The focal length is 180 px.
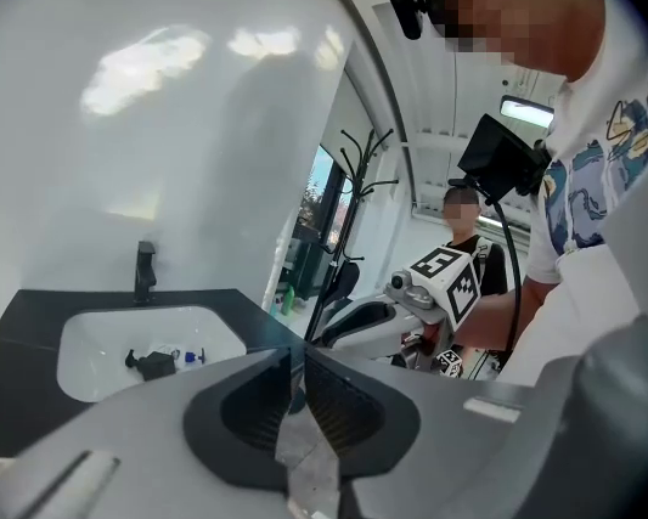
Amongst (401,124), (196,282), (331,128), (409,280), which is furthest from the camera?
(401,124)

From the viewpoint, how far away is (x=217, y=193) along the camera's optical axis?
22.26 inches

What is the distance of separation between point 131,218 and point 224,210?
318 millimetres

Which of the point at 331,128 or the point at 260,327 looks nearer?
the point at 260,327

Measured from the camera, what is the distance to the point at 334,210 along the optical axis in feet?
5.789

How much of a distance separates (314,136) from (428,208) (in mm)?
4339

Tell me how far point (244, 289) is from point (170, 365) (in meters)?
0.502

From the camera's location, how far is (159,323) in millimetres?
397

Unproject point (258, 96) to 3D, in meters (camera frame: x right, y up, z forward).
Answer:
(-0.233, 0.636, 0.545)

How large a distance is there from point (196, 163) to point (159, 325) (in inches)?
20.53

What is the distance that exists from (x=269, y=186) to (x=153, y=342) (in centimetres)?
73.3

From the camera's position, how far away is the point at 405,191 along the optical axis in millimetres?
3326

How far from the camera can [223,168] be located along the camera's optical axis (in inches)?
21.71

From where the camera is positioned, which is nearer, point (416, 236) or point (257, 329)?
point (257, 329)

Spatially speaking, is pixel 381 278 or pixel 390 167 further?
pixel 381 278

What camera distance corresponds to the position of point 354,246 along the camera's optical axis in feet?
7.983

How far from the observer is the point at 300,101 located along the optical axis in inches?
28.44

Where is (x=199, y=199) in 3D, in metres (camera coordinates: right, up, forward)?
(-0.412, 0.206, 0.520)

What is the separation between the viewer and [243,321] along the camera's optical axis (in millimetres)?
544

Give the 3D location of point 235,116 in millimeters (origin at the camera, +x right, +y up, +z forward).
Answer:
(-300, 518, 510)

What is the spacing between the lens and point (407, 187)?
3.400 m

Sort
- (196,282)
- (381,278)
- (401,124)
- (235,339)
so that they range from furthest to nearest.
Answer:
(381,278), (401,124), (196,282), (235,339)

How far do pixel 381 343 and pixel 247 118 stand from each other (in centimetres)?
79.5
